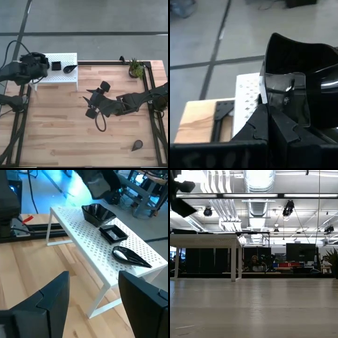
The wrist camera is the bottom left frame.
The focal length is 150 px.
* **the deep dish at 98,212 lateral offset from jaws (cm):** 3.6 right
* **the deep dish at 98,212 vertical displacement from TCP boresight, wrist camera (cm):** 0.5 up
* **approach-axis distance from fingertips to the deep dish at 98,212 (cm):** 40.3
